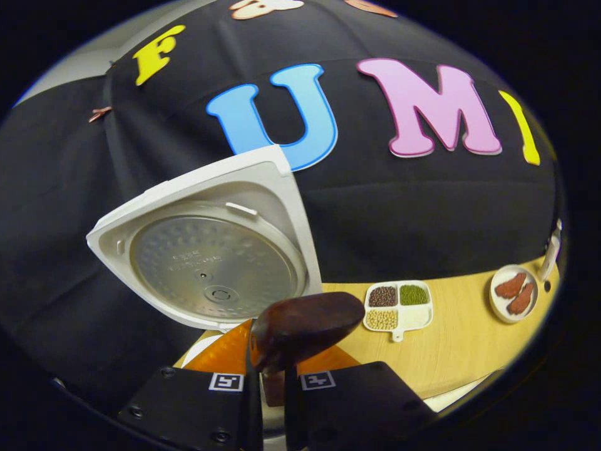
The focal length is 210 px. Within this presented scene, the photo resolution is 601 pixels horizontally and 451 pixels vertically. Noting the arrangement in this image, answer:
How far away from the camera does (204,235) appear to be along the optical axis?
5.86 inches

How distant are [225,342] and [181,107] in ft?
2.10

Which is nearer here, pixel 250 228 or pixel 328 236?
pixel 250 228

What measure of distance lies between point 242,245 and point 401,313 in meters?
0.40

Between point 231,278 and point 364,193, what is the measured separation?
402 mm

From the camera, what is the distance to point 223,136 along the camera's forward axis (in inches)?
18.19

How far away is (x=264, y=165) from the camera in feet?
0.37

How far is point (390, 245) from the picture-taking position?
1.724ft

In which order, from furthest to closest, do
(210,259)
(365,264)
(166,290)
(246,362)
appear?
(365,264), (166,290), (210,259), (246,362)

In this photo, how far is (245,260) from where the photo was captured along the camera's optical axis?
0.554 ft

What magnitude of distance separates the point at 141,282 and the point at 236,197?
179mm

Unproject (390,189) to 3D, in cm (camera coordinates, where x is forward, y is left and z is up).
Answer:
(45.6, -22.4, 10.0)

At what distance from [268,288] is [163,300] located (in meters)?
0.15

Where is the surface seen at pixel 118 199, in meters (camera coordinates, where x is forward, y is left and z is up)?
(0.505, 0.659, 0.118)

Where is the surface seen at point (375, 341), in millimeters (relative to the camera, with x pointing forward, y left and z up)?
(330, -167, -263)

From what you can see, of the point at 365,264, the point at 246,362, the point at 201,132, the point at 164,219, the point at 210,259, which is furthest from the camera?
the point at 365,264

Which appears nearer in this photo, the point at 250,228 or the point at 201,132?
the point at 250,228

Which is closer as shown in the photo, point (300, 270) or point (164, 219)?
point (164, 219)

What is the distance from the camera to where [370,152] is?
0.43m

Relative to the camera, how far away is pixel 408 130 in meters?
0.37

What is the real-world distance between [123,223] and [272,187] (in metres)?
0.14

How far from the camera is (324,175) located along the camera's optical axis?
483 millimetres

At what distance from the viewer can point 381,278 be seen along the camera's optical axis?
58.9cm
